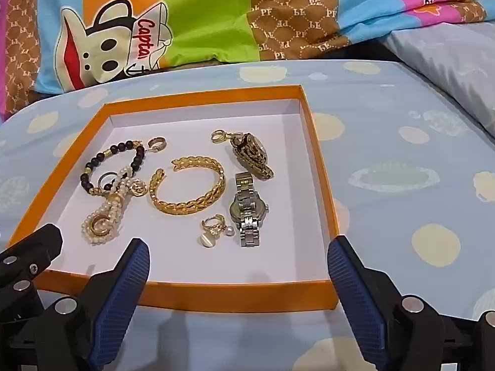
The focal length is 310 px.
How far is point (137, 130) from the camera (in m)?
0.31
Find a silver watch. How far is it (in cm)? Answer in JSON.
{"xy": [249, 209], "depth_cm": 20.1}
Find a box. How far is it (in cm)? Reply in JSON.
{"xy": [282, 275], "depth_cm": 17.0}
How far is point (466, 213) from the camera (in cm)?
17.9
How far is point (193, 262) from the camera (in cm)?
18.3
